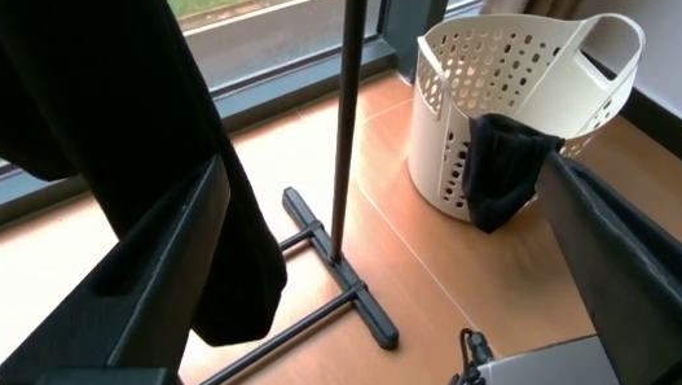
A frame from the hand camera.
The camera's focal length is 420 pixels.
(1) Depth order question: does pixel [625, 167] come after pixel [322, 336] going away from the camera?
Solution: yes
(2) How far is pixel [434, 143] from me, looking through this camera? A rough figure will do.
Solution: 0.85 m
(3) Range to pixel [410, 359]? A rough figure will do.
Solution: 0.76 m
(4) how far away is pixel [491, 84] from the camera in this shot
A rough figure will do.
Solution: 1.06 m
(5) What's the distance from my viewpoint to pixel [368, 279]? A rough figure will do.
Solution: 0.89 m
